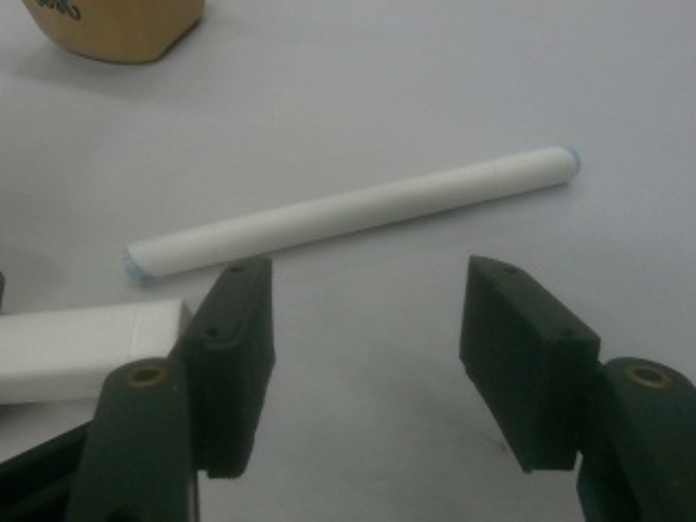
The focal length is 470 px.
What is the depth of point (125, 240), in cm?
16.4
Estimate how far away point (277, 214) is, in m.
0.148
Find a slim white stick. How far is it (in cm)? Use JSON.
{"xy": [307, 222], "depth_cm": 14.7}
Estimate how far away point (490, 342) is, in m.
0.087
